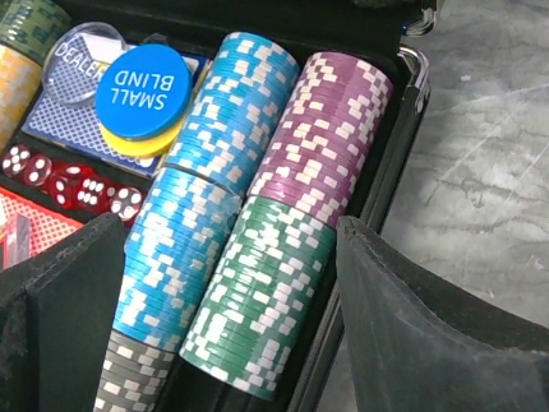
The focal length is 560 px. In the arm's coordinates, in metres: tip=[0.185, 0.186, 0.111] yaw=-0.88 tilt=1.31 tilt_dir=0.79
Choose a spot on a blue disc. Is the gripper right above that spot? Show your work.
Blue disc: at (146, 87)
Going straight down, the gripper lands at: (293, 276)
Error right in the image ~ -0.069 m
Error up in the image ~ 0.095 m
Image right, in the arm's axes = (cos(yaw), sin(yaw)) = (cos(-0.88), sin(-0.88)) = (0.637, -0.771)
Image up, in the arm's axes = (-sin(yaw), cos(yaw)) = (0.771, 0.637)
Move = error right * image right + error up * image up = -0.069 * (0.637, -0.771) + 0.095 * (0.771, 0.637) = (0.029, 0.114) m
Goal = tip + move = (0.185, 0.186) + (0.029, 0.114) = (0.214, 0.300) m
Length of the move = sqrt(0.029**2 + 0.114**2) = 0.118 m
Lined up (within 0.02 m)? 0.118 >= 0.02, so no
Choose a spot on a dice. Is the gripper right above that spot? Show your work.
Dice: at (128, 199)
Going straight down, the gripper lands at: (293, 276)
Error right in the image ~ -0.082 m
Error up in the image ~ 0.045 m
Image right, in the arm's axes = (cos(yaw), sin(yaw)) = (cos(-0.88), sin(-0.88)) = (0.637, -0.771)
Image up, in the arm's axes = (-sin(yaw), cos(yaw)) = (0.771, 0.637)
Move = error right * image right + error up * image up = -0.082 * (0.637, -0.771) + 0.045 * (0.771, 0.637) = (-0.018, 0.092) m
Goal = tip + move = (0.185, 0.186) + (-0.018, 0.092) = (0.167, 0.278) m
Length of the move = sqrt((-0.018)**2 + 0.092**2) = 0.094 m
Lined up (within 0.02 m)? 0.094 >= 0.02, so no
